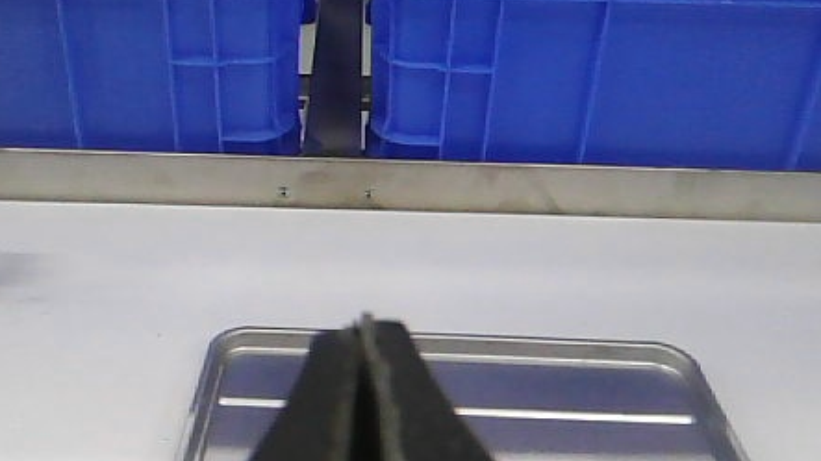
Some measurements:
<question>What is the current distance between the fingertips and the tray at 616,436 in cm?</question>
<answer>31.9</answer>
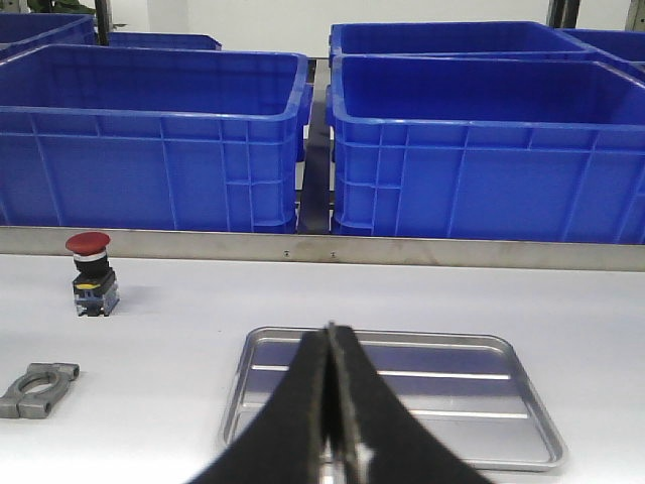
<question>What is the current distance between the fingertips and the tray at 465,383 in cm?</question>
<answer>31.9</answer>
